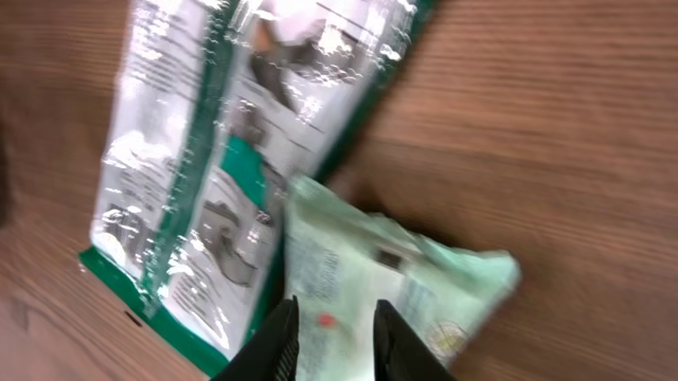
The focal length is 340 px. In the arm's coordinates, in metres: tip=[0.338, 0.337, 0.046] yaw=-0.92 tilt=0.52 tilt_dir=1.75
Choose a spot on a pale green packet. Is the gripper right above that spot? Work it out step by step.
Pale green packet: pixel (392, 276)
Going straight down, the gripper lands at: (361, 286)
Gap right in the picture ≈ 0.009 m
Gap up in the picture ≈ 0.004 m
Picture right, in the arm's axes = (cos(yaw), sin(yaw)) = (cos(-0.92), sin(-0.92)) = (0.606, -0.796)
Picture up, in the arm's axes = (-sin(yaw), cos(yaw)) = (0.796, 0.606)
Move = gap right * picture right + gap up * picture up = 0.009 * (0.606, -0.796) + 0.004 * (0.796, 0.606) = (0.009, -0.005) m
Goal = tip + move = (0.338, 0.337) + (0.009, -0.005) = (0.347, 0.332) m
Distance to move = sqrt(0.009^2 + (-0.005)^2) = 0.010 m
Lined up (within 0.02 m)? 0.010 < 0.02, so yes
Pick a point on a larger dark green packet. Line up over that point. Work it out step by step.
Larger dark green packet: pixel (201, 181)
Going straight down, the gripper lands at: (361, 286)
Gap right in the picture ≈ -0.099 m
Gap up in the picture ≈ 0.022 m
Picture right, in the arm's axes = (cos(yaw), sin(yaw)) = (cos(-0.92), sin(-0.92)) = (0.606, -0.796)
Picture up, in the arm's axes = (-sin(yaw), cos(yaw)) = (0.796, 0.606)
Move = gap right * picture right + gap up * picture up = -0.099 * (0.606, -0.796) + 0.022 * (0.796, 0.606) = (-0.042, 0.092) m
Goal = tip + move = (0.338, 0.337) + (-0.042, 0.092) = (0.296, 0.429) m
Distance to move = sqrt((-0.042)^2 + 0.092^2) = 0.101 m
Lined up before moving (within 0.02 m)? 0.101 >= 0.02, so no
